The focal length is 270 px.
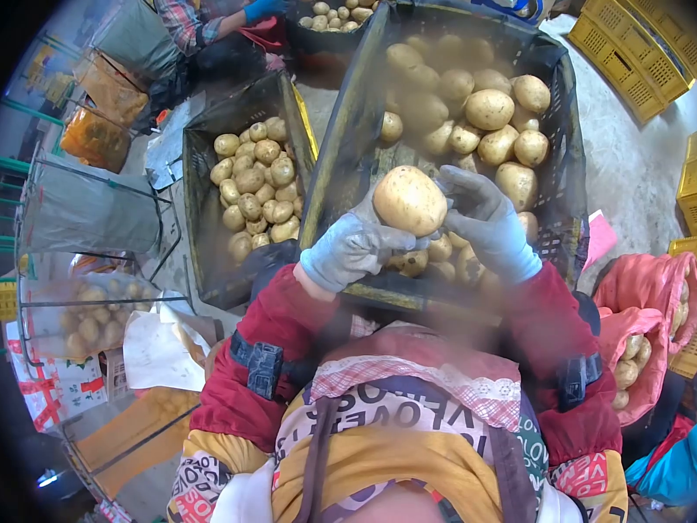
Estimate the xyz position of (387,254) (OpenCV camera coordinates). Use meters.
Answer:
(0.047, -0.009, 0.320)

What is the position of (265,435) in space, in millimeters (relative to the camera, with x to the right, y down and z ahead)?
(-91, 179, 227)

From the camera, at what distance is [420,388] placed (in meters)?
0.241

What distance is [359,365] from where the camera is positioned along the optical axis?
0.866ft

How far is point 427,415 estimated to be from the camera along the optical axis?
0.211m

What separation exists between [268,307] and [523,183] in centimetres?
44.8

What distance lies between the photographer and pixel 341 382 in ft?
0.831

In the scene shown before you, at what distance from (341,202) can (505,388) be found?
368 millimetres

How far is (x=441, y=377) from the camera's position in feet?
0.833

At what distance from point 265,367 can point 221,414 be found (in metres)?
0.075

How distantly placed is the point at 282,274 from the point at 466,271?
1.061 feet

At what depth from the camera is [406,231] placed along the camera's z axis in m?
0.276

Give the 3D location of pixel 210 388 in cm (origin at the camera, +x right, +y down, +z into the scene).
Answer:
(-17.3, 15.2, 27.0)

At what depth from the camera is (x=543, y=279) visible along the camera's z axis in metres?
0.244

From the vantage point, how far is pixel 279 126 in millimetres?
746

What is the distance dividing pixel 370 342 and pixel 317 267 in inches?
5.14

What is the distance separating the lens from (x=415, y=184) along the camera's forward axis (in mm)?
261

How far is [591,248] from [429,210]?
733mm
